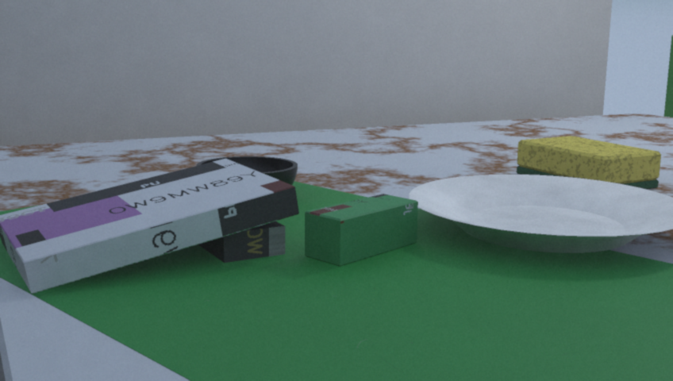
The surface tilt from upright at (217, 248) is 0°.
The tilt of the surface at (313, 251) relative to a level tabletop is 90°.
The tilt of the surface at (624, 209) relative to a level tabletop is 26°.
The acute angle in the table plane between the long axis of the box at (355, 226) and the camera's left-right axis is 47°.
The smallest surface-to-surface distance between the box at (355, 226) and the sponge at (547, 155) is 19.1 cm.
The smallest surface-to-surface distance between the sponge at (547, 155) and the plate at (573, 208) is 4.0 cm.
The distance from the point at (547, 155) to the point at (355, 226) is 25.9 cm.
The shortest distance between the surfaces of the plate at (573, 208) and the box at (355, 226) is 0.5 cm.
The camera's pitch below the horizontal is 12°.
